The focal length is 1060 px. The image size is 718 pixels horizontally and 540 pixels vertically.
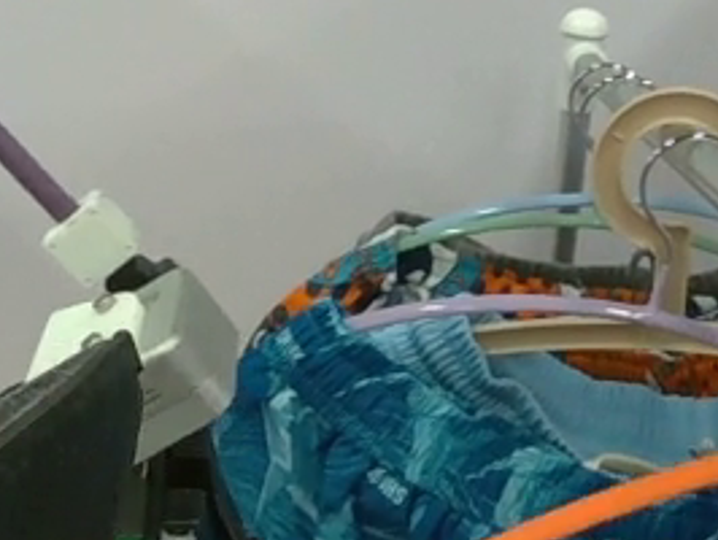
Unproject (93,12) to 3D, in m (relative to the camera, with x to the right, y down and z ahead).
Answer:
(-0.205, -0.201, 0.830)

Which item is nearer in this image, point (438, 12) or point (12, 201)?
point (438, 12)

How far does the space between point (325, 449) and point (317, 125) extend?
1.309 ft

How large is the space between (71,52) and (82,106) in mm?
44

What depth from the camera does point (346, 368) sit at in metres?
0.485

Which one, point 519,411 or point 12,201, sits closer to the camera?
point 519,411

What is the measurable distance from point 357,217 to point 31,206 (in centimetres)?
27.8

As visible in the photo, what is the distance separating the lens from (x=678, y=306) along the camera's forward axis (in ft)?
1.626

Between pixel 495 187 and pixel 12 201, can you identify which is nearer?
pixel 495 187

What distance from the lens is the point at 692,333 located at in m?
0.453

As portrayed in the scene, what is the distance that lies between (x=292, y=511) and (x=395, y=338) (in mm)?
94

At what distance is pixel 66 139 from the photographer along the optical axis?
0.877 meters

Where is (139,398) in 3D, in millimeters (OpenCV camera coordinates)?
(-31, 18, 154)

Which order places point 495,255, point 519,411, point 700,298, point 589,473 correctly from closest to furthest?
point 589,473, point 519,411, point 700,298, point 495,255

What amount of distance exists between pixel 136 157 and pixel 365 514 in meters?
0.469

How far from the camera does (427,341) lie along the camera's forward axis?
498 mm

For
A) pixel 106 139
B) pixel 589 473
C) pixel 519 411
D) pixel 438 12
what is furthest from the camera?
pixel 106 139

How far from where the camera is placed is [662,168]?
19.61 inches

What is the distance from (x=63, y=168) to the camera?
0.888 m

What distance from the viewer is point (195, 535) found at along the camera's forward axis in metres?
0.282

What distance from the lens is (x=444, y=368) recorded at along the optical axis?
1.653 feet

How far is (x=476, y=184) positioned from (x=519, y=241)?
0.595 ft

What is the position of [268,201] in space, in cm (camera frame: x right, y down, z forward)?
(-7.2, -5.7, 87.5)
